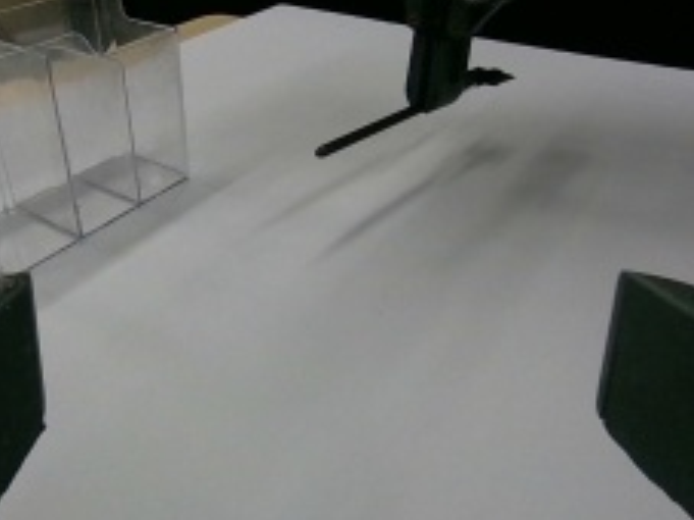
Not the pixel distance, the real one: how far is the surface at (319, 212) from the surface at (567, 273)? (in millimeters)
~125 mm
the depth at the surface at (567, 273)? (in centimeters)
~32.3 cm
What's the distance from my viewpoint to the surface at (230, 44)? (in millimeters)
~595 mm
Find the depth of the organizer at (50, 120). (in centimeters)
~27.8 cm
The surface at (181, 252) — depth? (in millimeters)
~318 mm
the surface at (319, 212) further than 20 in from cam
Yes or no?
no
